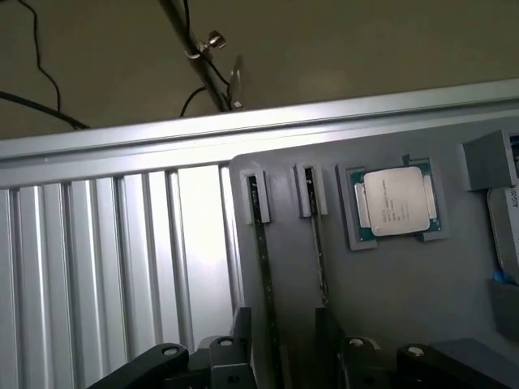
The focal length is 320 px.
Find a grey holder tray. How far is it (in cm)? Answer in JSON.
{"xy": [406, 291], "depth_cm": 21.2}
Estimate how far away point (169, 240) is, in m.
0.234
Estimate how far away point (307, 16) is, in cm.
112.9
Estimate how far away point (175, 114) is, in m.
1.103
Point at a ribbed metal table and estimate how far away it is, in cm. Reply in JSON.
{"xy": [97, 268], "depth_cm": 23.5}
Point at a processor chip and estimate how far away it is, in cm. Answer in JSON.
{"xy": [398, 203], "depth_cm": 20.3}
